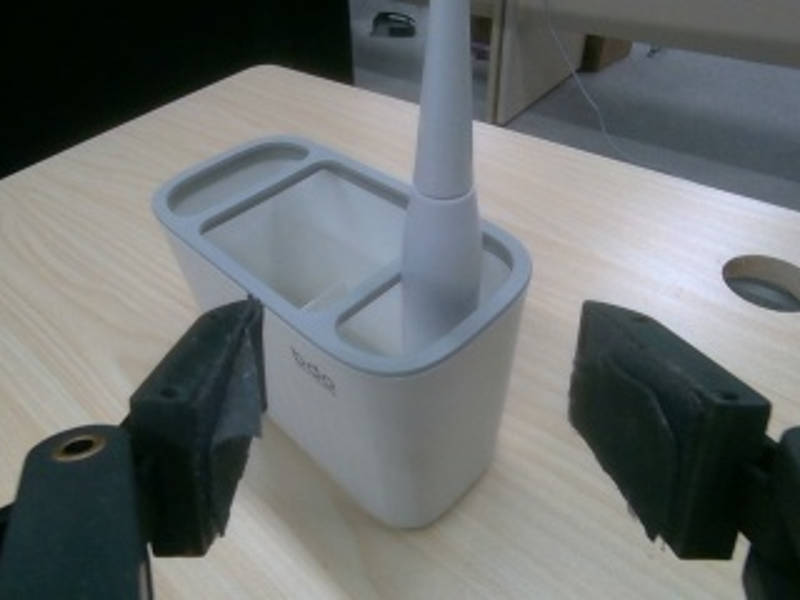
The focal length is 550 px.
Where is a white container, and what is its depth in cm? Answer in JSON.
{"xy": [278, 216], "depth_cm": 24.3}
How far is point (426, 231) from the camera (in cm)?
14.7
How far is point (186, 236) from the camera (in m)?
0.20
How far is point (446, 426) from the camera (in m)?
0.18
